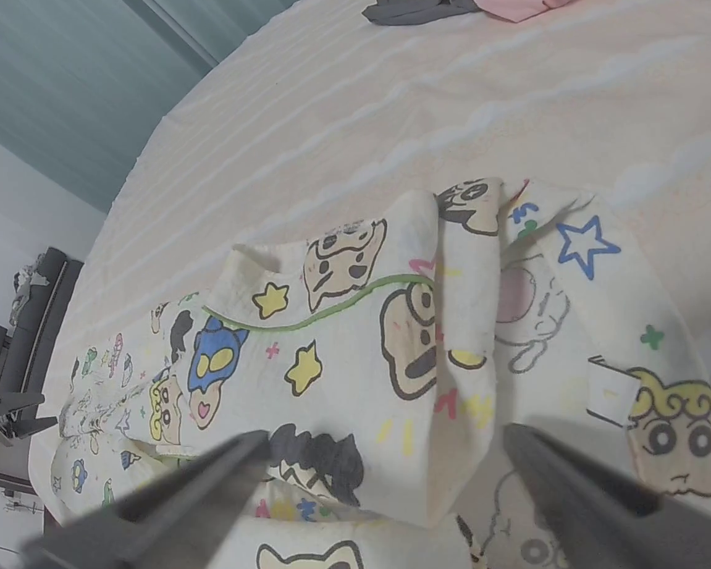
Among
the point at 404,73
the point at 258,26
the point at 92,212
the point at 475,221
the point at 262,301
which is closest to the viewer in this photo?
the point at 475,221

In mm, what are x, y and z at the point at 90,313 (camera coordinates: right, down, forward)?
(-512, 59, 519)

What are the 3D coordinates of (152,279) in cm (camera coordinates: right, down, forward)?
(-24.9, -0.4, 35.7)

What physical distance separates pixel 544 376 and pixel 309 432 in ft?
0.278

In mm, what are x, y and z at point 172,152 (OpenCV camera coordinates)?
(-423, -296, 648)

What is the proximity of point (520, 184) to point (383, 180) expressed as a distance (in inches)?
3.38

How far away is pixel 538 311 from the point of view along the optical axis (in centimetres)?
11.0

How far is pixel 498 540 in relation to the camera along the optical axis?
0.279 feet

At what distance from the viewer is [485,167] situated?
150 mm

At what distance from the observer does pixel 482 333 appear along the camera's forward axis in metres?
0.099

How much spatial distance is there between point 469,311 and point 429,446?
0.146 ft

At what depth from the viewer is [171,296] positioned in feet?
0.991

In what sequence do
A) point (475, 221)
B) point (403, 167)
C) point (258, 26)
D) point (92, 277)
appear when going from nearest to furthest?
point (475, 221) → point (403, 167) → point (92, 277) → point (258, 26)

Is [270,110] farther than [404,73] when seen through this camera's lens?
Yes

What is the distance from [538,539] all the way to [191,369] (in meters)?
0.175

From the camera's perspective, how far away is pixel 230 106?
1.708 ft

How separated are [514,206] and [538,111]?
0.243ft

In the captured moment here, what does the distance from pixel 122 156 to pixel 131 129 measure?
245 millimetres

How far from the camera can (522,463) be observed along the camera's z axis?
80 millimetres

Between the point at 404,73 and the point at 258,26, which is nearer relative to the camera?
the point at 404,73

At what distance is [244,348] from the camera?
5.82 inches

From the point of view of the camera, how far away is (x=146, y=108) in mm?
1434

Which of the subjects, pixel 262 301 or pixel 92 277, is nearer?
pixel 262 301
